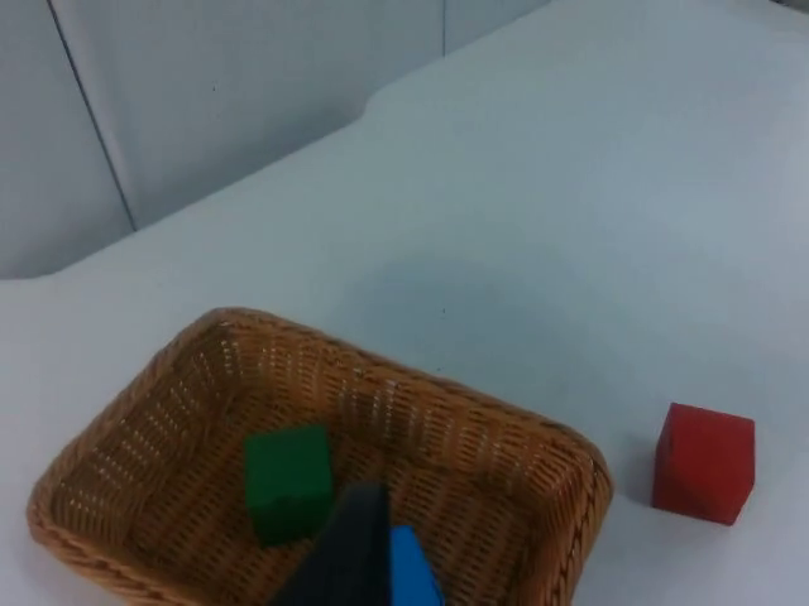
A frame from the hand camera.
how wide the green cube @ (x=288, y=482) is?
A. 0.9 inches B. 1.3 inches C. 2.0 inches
C. 2.0 inches
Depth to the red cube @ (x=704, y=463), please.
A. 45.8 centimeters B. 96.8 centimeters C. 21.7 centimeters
A. 45.8 centimeters
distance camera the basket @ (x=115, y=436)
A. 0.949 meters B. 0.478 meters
B. 0.478 meters
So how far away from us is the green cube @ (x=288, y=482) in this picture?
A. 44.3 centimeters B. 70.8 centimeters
A. 44.3 centimeters
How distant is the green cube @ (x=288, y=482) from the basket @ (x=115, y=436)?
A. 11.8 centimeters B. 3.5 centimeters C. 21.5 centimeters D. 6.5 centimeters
A. 11.8 centimeters
